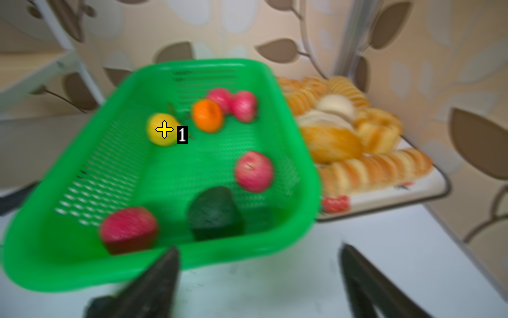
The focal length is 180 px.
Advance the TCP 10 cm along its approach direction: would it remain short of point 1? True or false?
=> true
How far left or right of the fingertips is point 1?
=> left 16.1 cm
